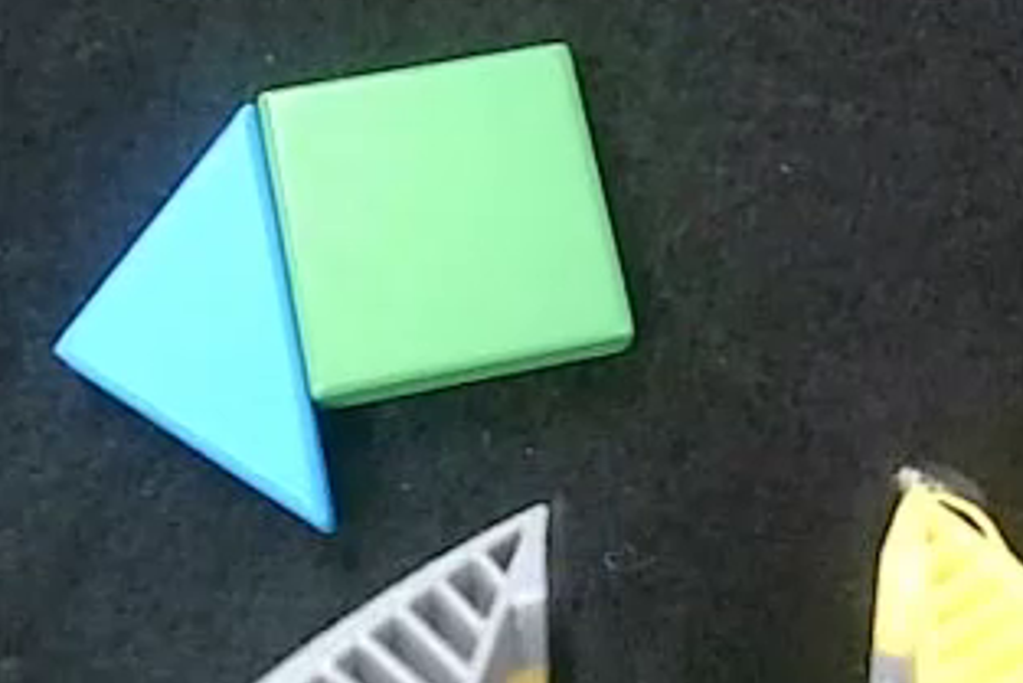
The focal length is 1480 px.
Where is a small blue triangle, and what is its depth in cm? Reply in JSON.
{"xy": [204, 341], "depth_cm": 15.6}
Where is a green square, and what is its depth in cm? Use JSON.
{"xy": [439, 223], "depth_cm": 16.1}
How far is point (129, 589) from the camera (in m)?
0.157
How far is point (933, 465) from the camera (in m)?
0.170
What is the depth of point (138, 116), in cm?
16.8
